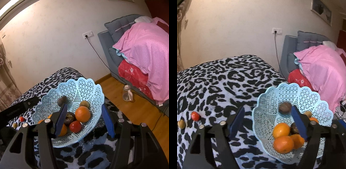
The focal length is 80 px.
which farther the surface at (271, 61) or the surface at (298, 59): surface at (271, 61)
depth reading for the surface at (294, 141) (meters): 0.120
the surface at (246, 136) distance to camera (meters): 0.154
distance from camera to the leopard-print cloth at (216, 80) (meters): 0.283
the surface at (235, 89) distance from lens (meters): 0.262
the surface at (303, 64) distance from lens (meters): 1.016
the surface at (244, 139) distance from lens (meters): 0.147
